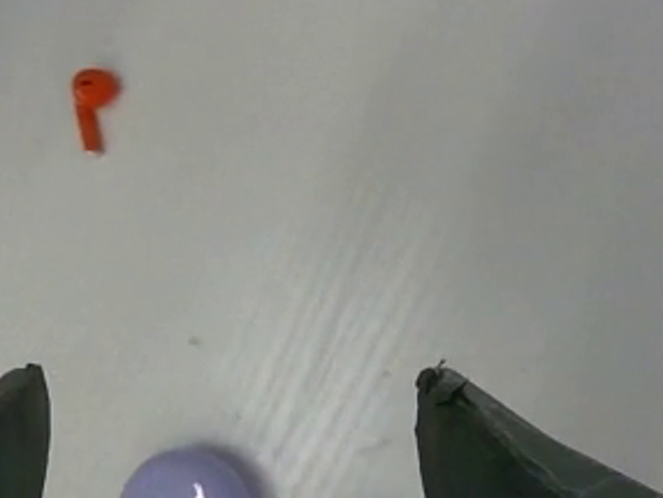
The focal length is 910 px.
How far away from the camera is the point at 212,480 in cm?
29.0

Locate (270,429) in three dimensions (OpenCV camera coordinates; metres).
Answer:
(-0.021, 0.061, 0.301)

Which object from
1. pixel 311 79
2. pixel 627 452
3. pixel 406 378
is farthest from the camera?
pixel 311 79

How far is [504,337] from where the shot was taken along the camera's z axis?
28.1 centimetres

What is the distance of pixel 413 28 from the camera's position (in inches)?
11.92

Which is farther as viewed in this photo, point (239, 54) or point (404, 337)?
point (239, 54)

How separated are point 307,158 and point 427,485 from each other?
0.181 metres

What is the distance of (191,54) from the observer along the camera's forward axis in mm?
329

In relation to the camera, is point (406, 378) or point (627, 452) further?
point (406, 378)

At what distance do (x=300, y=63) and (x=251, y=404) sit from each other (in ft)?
0.386

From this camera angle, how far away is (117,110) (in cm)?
33.6

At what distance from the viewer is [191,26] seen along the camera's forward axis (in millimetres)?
330

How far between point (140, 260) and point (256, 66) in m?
0.081

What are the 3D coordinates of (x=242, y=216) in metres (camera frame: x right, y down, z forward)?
(-0.031, -0.011, 0.314)

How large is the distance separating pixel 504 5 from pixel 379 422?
138mm

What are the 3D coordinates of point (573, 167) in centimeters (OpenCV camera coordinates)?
(7.2, -2.4, 28.1)

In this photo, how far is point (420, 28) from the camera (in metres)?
0.302

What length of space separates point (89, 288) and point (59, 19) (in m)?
0.108

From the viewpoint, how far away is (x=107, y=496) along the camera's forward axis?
318 millimetres

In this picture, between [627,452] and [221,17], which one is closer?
[627,452]

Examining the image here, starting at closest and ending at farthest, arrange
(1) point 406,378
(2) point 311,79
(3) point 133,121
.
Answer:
(1) point 406,378, (2) point 311,79, (3) point 133,121

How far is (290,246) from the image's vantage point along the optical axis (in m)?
0.307

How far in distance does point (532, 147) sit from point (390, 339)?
7.4 cm
